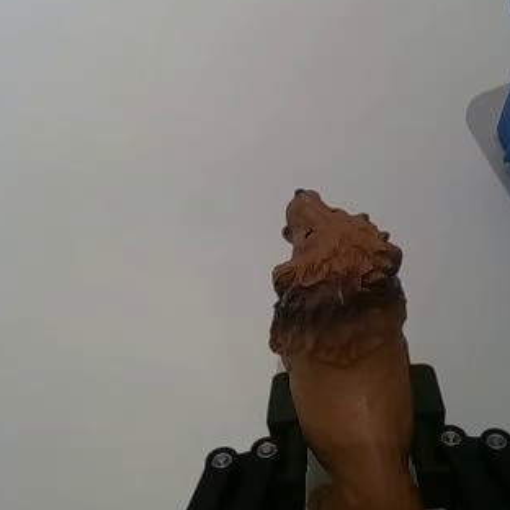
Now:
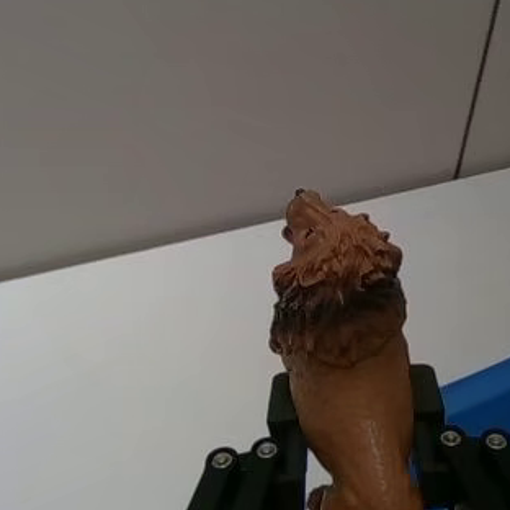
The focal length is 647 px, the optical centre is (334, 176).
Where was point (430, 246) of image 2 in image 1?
out of view
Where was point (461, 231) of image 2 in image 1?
out of view
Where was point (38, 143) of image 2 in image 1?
out of view
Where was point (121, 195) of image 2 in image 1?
out of view
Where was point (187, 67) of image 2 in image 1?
out of view
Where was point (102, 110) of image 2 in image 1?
out of view
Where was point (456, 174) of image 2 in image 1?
out of view
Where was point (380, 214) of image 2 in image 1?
out of view
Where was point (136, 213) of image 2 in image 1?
out of view
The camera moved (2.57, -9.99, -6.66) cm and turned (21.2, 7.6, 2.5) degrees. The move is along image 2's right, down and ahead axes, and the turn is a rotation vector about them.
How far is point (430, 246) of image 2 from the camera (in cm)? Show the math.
Same point in image 1: out of view, so can't triangulate
Depth by eye ≈ 48.6 cm
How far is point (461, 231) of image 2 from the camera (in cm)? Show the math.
Same point in image 1: out of view, so can't triangulate
Depth by eye ≈ 50.5 cm
